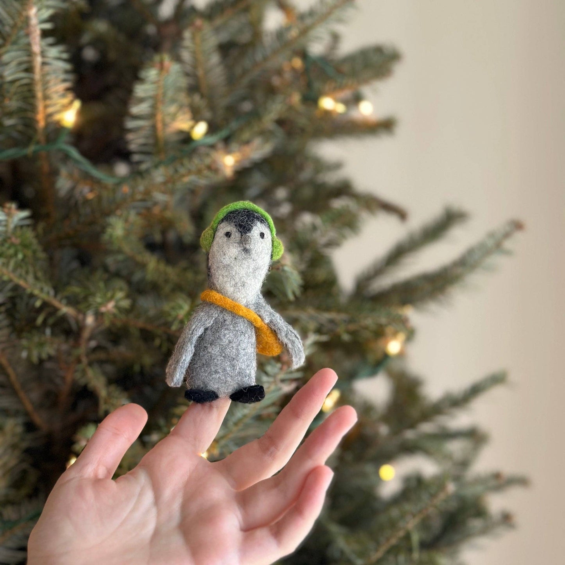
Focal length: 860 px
### Camera-to-yellow felt sash range? I need it in inches. Answer in a sentence.
The distance from the camera to the yellow felt sash comes out to 16.4 in.

### Camera-to-penguin's black foot @ (248,394) range? I need it in inches. Answer in a sentence.
The distance from the camera to the penguin's black foot @ (248,394) comes out to 16.2 in.

### Camera-to-green felt headphone range? I need it in inches. Answer in a sentence.
The distance from the camera to the green felt headphone comes out to 16.5 in.

